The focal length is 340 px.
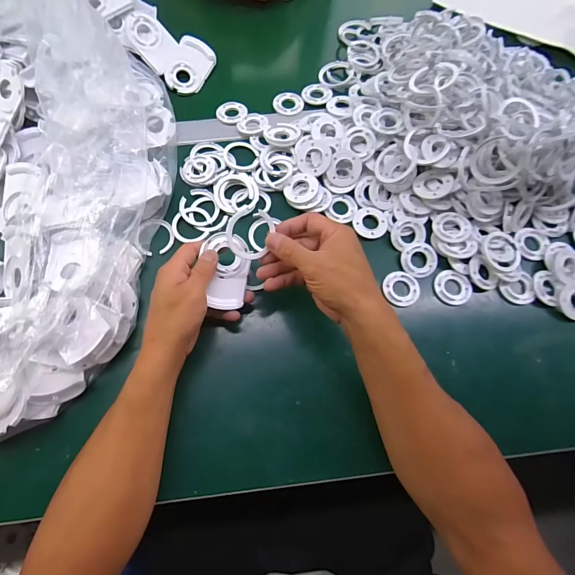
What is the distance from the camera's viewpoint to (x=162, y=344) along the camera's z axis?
0.309 m

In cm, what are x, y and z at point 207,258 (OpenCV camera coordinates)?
(-8.8, -3.0, 35.3)

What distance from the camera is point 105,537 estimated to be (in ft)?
0.865

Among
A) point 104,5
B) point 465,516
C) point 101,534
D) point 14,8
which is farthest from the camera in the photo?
point 104,5

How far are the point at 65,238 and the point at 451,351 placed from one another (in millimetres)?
472

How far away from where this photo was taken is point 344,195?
46.9 centimetres

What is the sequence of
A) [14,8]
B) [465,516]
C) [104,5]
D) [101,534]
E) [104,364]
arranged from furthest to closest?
[104,5], [14,8], [104,364], [465,516], [101,534]

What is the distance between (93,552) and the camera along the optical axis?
25.6cm

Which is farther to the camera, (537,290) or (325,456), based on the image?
(537,290)

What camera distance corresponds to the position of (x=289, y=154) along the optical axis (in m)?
0.478

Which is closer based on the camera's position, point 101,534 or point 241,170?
point 101,534

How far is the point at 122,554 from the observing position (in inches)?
10.87

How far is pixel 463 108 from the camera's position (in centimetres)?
43.3

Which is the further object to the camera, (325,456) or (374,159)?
(374,159)

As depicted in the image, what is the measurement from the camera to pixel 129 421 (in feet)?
0.971

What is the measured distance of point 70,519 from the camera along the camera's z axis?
257mm

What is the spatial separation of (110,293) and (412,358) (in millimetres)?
307

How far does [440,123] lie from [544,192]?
164 millimetres

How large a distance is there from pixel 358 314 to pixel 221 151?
30.2 cm

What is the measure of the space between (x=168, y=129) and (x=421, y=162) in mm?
330

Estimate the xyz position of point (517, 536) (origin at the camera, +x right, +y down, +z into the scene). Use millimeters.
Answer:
(178, 197, 282)

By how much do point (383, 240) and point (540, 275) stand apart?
0.191 m

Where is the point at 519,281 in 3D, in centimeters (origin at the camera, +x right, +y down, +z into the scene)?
(28.4, -0.6, 46.1)
